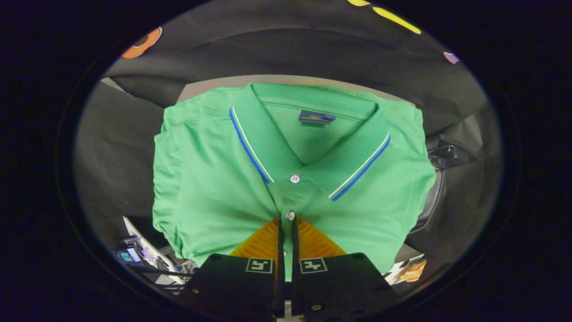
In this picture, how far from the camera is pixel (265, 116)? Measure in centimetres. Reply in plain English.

Its depth is about 13.3 centimeters.

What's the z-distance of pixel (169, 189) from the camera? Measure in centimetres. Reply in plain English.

Looks like 13.3 centimeters.

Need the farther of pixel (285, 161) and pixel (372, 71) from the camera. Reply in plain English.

The more distant is pixel (372, 71).

